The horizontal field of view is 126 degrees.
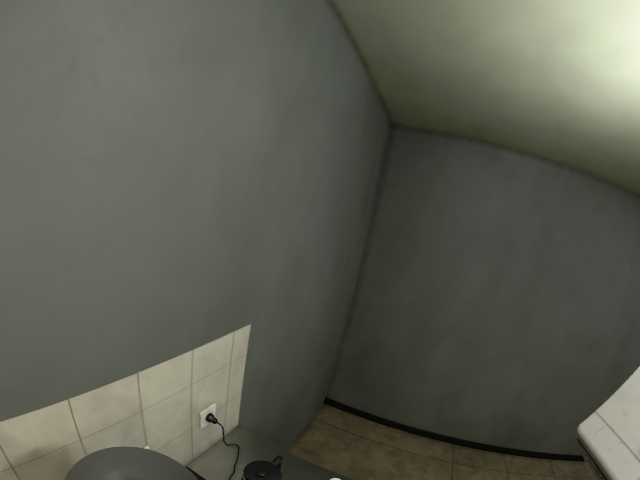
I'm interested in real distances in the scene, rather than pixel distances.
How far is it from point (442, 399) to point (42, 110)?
2.992 meters

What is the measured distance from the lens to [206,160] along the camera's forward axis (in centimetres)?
64.3

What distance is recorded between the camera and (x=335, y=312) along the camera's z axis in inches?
82.64

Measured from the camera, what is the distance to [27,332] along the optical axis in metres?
0.297

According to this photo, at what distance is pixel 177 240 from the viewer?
0.621m

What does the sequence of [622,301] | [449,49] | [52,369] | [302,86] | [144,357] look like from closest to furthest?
[52,369] → [144,357] → [302,86] → [449,49] → [622,301]

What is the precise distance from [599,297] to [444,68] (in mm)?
2314

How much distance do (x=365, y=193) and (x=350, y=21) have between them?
1.225 m

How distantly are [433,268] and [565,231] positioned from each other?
123.3cm

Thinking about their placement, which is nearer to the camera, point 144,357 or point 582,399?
point 144,357

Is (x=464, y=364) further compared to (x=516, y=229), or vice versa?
(x=464, y=364)

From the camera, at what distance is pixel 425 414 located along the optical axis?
227.6 centimetres

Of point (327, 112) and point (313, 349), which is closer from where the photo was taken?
point (327, 112)

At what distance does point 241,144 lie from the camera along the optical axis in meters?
0.743

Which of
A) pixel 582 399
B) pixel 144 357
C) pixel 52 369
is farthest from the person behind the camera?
pixel 582 399

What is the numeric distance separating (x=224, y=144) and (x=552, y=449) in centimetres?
370.5

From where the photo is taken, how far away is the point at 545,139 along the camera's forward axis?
152.5 centimetres

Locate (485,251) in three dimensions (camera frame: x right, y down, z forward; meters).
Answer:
(1.343, 0.093, 2.095)

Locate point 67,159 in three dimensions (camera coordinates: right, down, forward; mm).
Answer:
(-411, -131, 333)

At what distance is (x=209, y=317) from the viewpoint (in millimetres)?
789

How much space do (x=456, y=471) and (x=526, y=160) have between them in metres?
2.737

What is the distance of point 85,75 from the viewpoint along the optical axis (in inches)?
12.21

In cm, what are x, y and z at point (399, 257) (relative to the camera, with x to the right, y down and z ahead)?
(66.6, 14.7, 236.9)
